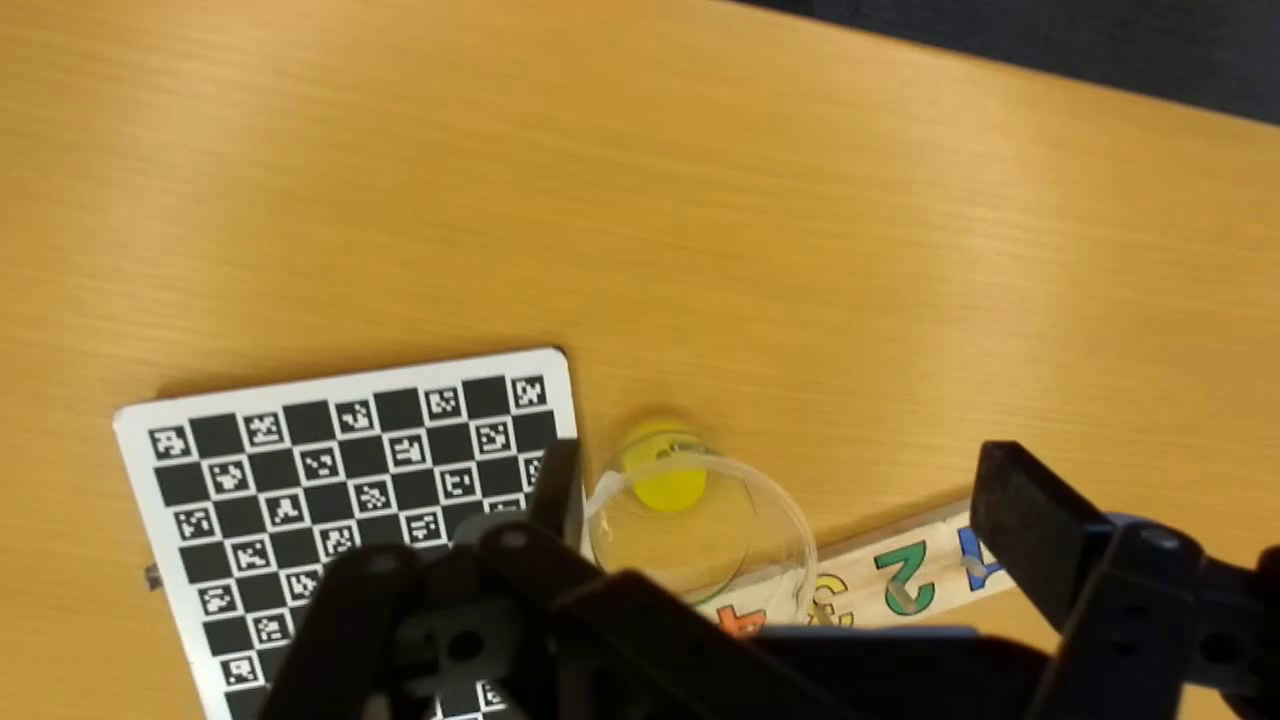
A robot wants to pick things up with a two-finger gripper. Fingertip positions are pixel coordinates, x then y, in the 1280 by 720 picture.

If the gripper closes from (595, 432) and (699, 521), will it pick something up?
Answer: Yes

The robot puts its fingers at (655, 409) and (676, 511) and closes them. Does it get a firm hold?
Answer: Yes

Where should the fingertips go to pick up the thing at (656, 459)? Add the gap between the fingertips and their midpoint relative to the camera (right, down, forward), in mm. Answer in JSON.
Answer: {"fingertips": [[650, 409], [668, 514]], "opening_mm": 57, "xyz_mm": [8, 48, 361]}

